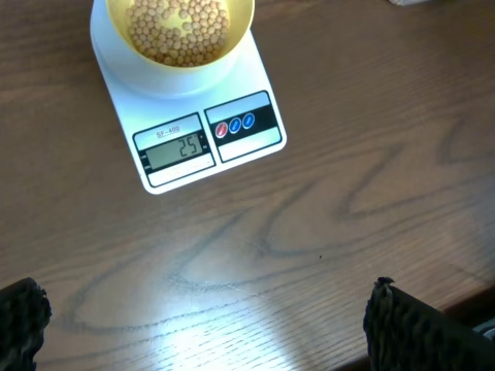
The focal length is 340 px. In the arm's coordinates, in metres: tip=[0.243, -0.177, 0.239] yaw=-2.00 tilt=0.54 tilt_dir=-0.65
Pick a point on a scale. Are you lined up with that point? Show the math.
Scale: at (201, 123)
Where the gripper would land: (176, 237)
Error right in the picture ≈ 0.021 m
Error up in the picture ≈ 0.113 m
Picture right, in the arm's axes = (cos(yaw), sin(yaw)) = (cos(-2.00), sin(-2.00)) = (-0.416, -0.909)
Picture up, in the arm's axes = (-sin(yaw), cos(yaw)) = (0.909, -0.416)
Move = error right * picture right + error up * picture up = 0.021 * (-0.416, -0.909) + 0.113 * (0.909, -0.416) = (0.094, -0.066) m
Goal = tip + move = (0.243, -0.177) + (0.094, -0.066) = (0.337, -0.243) m
Distance to move = sqrt(0.094^2 + (-0.066)^2) = 0.115 m
Lined up (within 0.02 m)? 0.115 >= 0.02, so no
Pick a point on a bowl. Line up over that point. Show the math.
Bowl: at (238, 26)
Where the gripper would land: (176, 237)
Error right in the picture ≈ 0.048 m
Error up in the picture ≈ 0.189 m
Picture right, in the arm's axes = (cos(yaw), sin(yaw)) = (cos(-2.00), sin(-2.00)) = (-0.416, -0.909)
Picture up, in the arm's axes = (-sin(yaw), cos(yaw)) = (0.909, -0.416)
Move = error right * picture right + error up * picture up = 0.048 * (-0.416, -0.909) + 0.189 * (0.909, -0.416) = (0.152, -0.122) m
Goal = tip + move = (0.243, -0.177) + (0.152, -0.122) = (0.395, -0.299) m
Distance to move = sqrt(0.152^2 + (-0.122)^2) = 0.195 m
Lined up already (within 0.02 m)? 0.195 >= 0.02, so no
